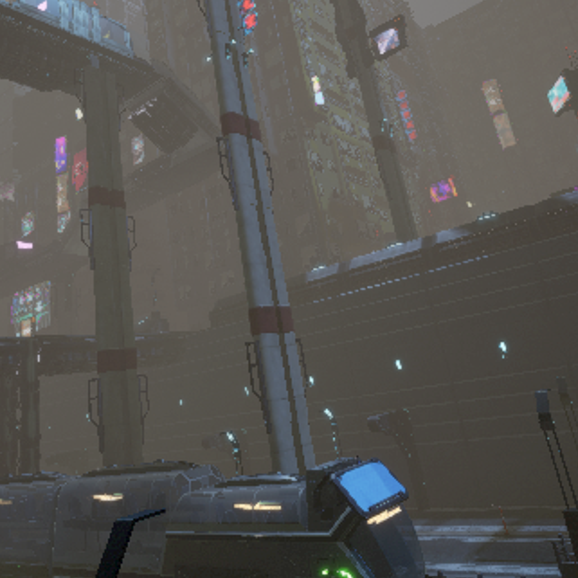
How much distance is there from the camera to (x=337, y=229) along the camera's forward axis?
54.0 m

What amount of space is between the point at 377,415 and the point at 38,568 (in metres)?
17.0

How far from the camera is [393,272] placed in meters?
35.7

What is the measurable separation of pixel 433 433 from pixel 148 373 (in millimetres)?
23532

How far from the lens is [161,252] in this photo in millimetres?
68756

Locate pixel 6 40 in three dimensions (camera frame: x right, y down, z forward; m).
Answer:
(-16.90, -14.78, 31.32)

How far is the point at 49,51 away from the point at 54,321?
164ft

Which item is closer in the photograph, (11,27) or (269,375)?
(269,375)

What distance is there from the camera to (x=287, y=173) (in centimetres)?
5404

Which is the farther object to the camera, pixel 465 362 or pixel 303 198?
pixel 303 198

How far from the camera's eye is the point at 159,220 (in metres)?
71.5

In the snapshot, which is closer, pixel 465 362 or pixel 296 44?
pixel 465 362

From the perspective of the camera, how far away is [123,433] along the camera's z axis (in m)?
30.2

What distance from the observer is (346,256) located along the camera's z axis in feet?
198

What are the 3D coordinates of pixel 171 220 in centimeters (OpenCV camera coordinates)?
(-1269, -768, 6125)

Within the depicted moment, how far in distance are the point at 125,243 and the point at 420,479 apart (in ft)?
67.1

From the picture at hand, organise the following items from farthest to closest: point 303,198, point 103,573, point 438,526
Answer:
point 303,198, point 438,526, point 103,573

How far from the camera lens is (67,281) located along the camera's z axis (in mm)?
61503

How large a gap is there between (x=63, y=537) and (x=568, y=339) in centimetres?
2409

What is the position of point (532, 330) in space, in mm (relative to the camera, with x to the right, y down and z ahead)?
(12140, 1734, 30667)

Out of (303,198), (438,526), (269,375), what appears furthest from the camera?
(303,198)

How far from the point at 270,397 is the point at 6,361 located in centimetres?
1849

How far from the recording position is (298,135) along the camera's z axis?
5289 centimetres
